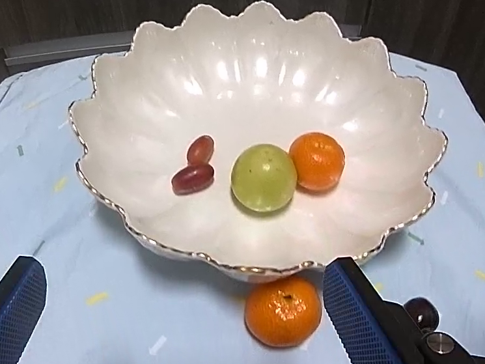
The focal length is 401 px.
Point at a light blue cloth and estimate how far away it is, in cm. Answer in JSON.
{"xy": [72, 337], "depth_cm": 24.1}
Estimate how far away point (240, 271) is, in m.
0.202
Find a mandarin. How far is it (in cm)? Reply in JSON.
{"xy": [316, 161], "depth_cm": 28.7}
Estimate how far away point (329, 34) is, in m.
0.362
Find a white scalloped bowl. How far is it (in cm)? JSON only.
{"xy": [222, 77], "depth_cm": 38.9}
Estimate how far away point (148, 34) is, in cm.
36.5
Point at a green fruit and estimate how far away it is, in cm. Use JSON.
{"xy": [262, 178], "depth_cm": 27.3}
